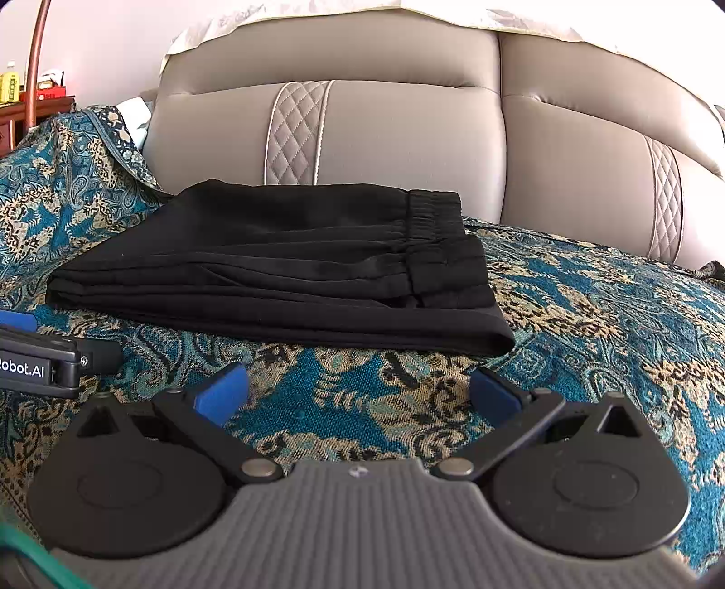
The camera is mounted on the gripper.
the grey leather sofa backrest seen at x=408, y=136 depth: 18.3 inches
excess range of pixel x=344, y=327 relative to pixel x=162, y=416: 3.9 inches
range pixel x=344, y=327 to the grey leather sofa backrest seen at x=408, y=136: 15.6 inches
